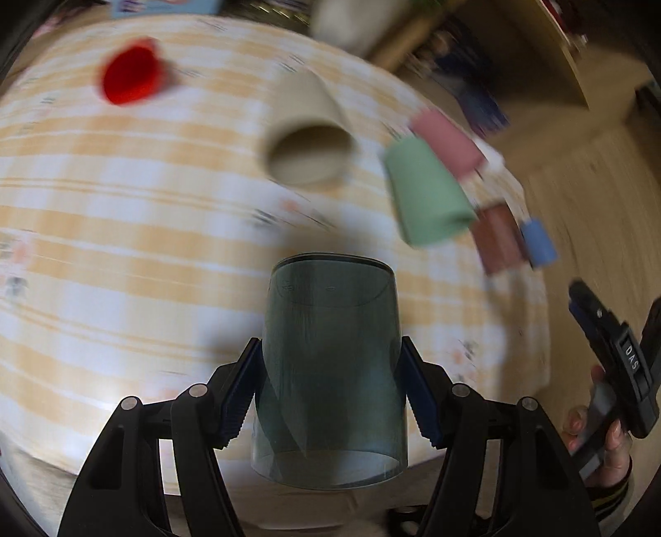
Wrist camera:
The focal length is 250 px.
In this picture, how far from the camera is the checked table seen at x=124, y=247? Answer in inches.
I'd say 5.2 inches.
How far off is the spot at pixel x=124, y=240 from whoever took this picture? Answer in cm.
Roughly 13.2 centimeters.
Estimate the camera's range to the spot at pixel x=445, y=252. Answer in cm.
It's 27.8 centimeters away.
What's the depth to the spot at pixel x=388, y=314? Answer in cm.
Looks like 10.4 centimeters.
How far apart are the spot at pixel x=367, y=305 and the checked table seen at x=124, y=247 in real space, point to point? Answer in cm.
Straight line: 16.0 centimeters.
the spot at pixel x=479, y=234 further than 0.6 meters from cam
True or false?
False.
